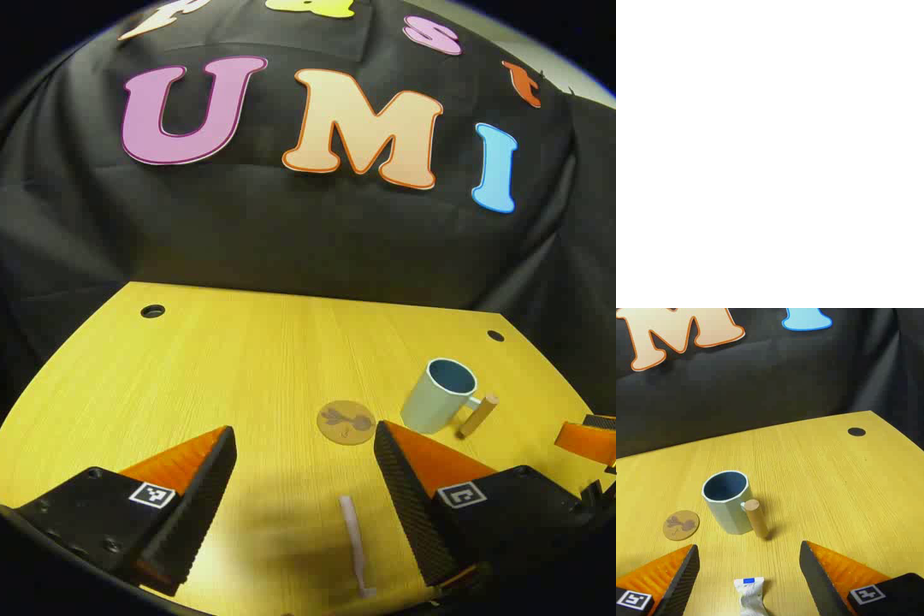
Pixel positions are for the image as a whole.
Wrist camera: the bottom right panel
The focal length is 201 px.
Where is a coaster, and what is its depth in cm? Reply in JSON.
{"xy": [681, 525], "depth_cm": 39.6}
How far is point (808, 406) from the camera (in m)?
0.66
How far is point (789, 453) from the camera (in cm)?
54.5
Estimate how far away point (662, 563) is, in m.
0.10
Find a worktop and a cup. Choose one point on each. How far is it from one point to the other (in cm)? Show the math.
Worktop: at (885, 494), depth ≈ 33.7 cm
Cup: at (728, 501), depth ≈ 30.1 cm
Difference across the image ≈ 30.9 cm
Depth difference = 33.7 − 30.1 = 3.6 cm
Straight-line distance = √(difference across the image² + depth difference²) = √(30.9² + 3.6²) = 31.1 cm
